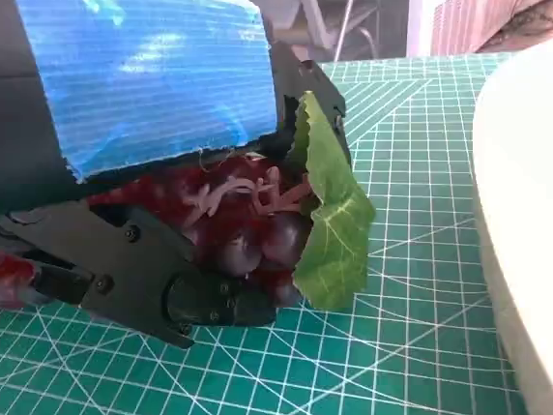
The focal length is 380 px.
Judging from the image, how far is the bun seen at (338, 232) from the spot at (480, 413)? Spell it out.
not visible
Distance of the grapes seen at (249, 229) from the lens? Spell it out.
eleven centimetres
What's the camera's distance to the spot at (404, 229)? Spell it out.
sixteen centimetres
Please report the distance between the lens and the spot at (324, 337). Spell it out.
thirteen centimetres
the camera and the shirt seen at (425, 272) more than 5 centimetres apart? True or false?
not in this picture
